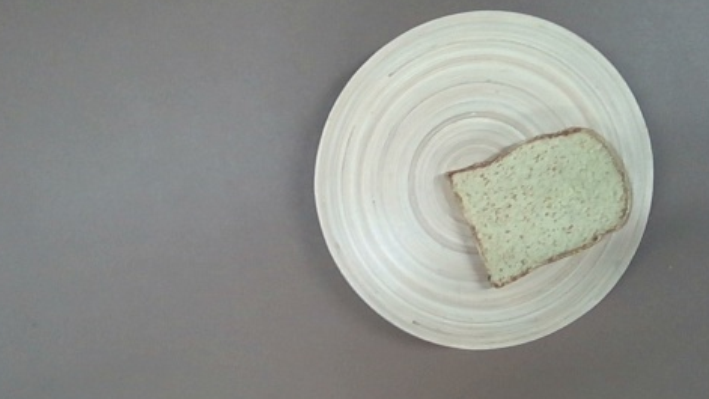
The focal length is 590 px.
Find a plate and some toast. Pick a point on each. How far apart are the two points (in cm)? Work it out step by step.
Plate: at (395, 184), depth ≈ 55.3 cm
Toast: at (544, 205), depth ≈ 53.3 cm
Gap in the image plane ≈ 13.7 cm
Depth gap = 55.3 - 53.3 = 2.0 cm
Total distance = √(gap in the image plane² + depth gap²) = √(13.7² + 2.0²) = 13.8 cm
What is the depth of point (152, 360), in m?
0.605
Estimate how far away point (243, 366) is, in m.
0.603
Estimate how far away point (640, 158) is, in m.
0.530
